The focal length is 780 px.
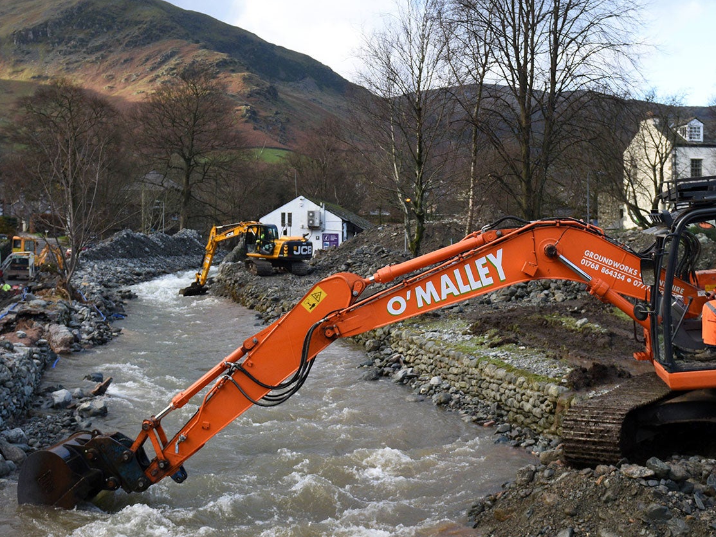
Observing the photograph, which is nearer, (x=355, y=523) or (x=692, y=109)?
(x=355, y=523)

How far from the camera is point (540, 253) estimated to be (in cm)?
776

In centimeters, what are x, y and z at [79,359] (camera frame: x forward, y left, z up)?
(1784, 633, -205)

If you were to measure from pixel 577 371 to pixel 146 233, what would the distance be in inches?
1807

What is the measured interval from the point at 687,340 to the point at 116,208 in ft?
155

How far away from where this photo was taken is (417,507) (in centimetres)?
892

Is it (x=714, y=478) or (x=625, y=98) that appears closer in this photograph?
(x=714, y=478)

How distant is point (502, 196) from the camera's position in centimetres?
2533

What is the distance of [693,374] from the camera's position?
7294 mm

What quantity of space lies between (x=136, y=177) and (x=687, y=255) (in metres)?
55.5

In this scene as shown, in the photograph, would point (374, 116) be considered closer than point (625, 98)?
No

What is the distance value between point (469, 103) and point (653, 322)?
599 inches

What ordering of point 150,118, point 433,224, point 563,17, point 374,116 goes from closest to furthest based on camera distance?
point 563,17 < point 374,116 < point 433,224 < point 150,118

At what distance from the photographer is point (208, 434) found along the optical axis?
7.69 metres

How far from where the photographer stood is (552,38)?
66.2 ft

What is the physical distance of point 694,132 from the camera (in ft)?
141

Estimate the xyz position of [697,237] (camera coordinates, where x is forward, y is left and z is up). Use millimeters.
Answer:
(7884, -3465, 322)

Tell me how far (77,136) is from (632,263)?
3349 centimetres

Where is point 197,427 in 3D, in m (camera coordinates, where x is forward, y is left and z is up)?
(7.74, 1.57, -1.55)

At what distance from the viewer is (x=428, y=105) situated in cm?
2525

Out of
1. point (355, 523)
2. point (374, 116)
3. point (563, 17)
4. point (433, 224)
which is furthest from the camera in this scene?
point (433, 224)

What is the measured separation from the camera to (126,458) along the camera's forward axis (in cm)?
816

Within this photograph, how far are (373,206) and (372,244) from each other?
24.2 m
